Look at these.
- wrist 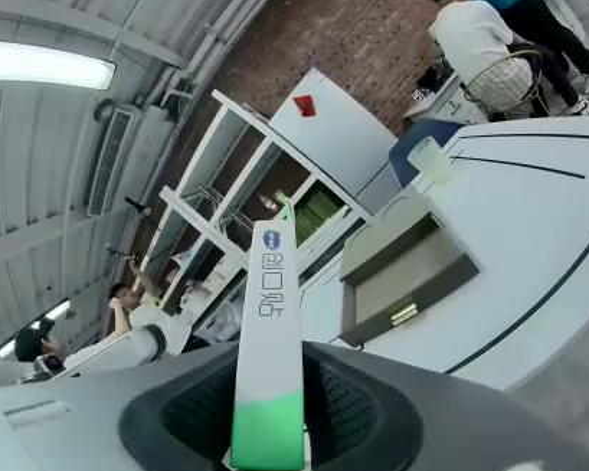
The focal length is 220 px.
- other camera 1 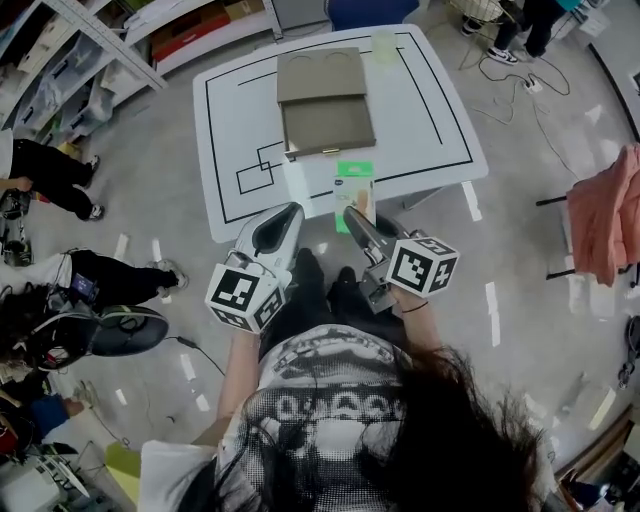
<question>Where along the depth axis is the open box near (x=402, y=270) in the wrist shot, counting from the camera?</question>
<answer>Approximately 0.40m.</answer>
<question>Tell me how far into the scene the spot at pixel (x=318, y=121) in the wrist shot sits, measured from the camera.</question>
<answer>Approximately 1.46m.</answer>
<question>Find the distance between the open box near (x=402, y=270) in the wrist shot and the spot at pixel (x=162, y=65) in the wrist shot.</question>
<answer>Approximately 2.66m.</answer>
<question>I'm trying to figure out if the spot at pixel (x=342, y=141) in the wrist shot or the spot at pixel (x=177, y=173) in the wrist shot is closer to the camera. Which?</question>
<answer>The spot at pixel (x=342, y=141) in the wrist shot.</answer>
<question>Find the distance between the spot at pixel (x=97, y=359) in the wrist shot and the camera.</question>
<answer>Approximately 0.11m.</answer>
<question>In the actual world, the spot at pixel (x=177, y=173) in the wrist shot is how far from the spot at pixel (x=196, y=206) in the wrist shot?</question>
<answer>Approximately 0.51m.</answer>
